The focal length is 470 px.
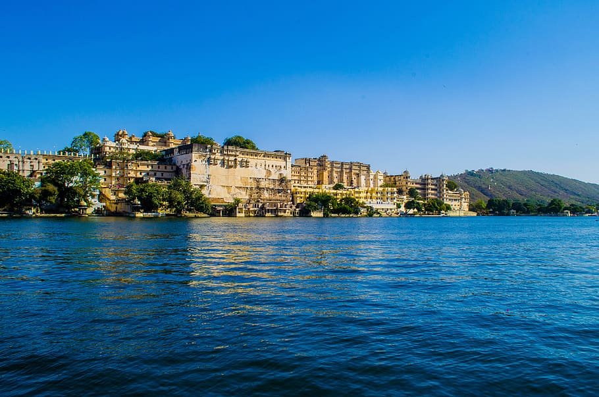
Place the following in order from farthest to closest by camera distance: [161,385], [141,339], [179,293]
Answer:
[179,293], [141,339], [161,385]

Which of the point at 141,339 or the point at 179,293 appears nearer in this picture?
the point at 141,339

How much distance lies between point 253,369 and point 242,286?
7.64 m

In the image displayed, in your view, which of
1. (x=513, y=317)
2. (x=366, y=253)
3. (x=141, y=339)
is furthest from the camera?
(x=366, y=253)

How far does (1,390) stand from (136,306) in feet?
17.2

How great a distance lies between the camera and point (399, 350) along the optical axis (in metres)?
9.12

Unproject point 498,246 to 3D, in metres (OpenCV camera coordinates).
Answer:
(15.06, 3.63, 35.41)

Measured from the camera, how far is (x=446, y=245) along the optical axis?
117 feet

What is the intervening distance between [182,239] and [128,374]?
2819 cm

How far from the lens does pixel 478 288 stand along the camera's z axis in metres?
16.0

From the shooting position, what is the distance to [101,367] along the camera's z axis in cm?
807

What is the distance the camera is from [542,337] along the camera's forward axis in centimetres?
1025

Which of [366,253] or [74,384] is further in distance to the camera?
[366,253]

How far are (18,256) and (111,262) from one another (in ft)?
18.7

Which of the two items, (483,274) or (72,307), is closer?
(72,307)

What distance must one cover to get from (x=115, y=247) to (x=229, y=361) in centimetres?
2208

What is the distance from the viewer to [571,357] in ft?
29.4

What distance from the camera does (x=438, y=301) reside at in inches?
538

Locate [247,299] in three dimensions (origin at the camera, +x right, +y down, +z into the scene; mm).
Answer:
(-1486, 2896, 13461)

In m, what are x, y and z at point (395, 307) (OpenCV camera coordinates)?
(2.60, 2.97, 12.73)

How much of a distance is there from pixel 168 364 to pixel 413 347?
15.4ft

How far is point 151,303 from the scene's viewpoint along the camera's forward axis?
12.9 m

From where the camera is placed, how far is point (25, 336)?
967 cm
